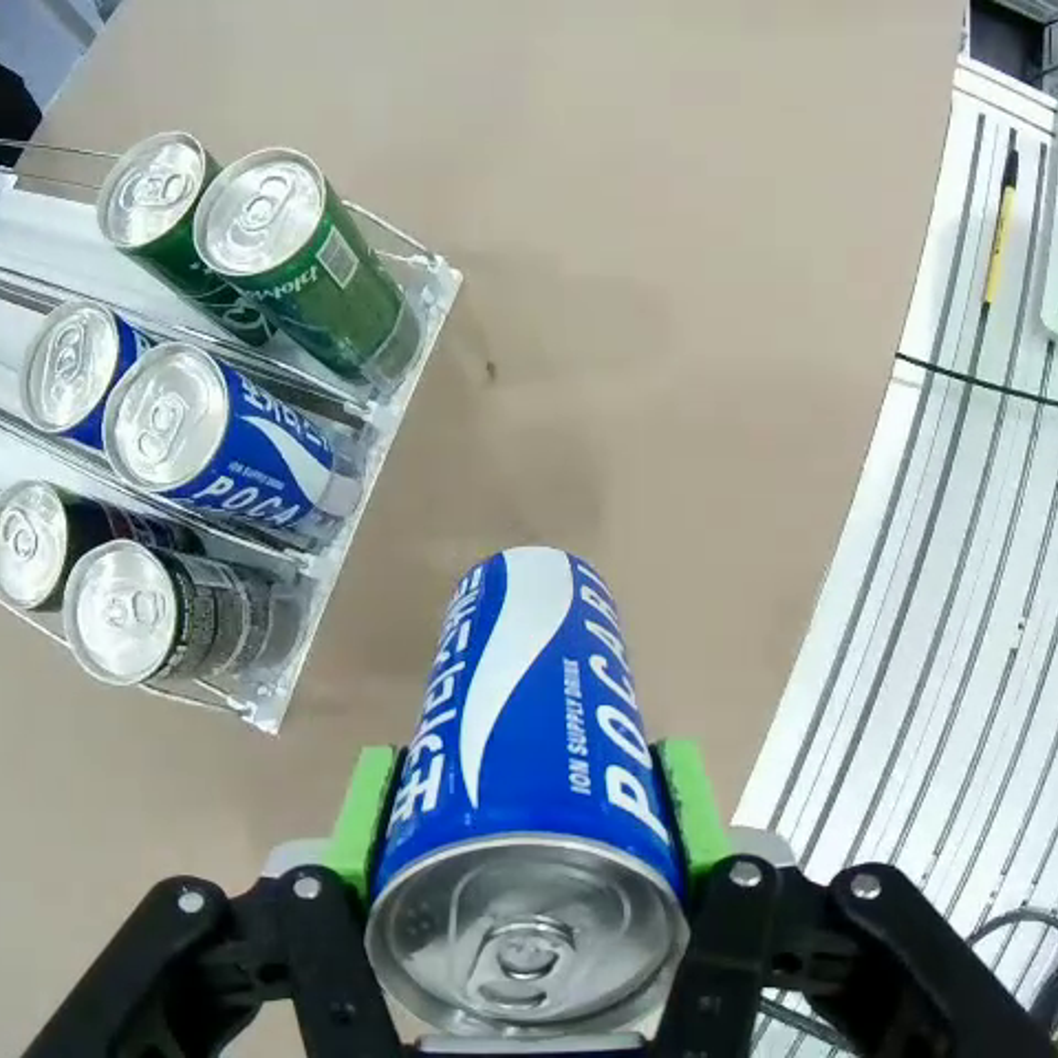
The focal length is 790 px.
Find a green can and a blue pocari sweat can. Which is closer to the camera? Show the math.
Green can: at (276, 232), depth ≈ 25.1 cm
Blue pocari sweat can: at (532, 880), depth ≈ 10.3 cm
Comparison: 10.3 < 25.1
Answer: blue pocari sweat can
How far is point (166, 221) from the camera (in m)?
0.258
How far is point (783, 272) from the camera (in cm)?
37.7
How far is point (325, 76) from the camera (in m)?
0.423
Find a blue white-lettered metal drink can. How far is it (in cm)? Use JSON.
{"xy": [199, 435], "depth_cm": 24.8}
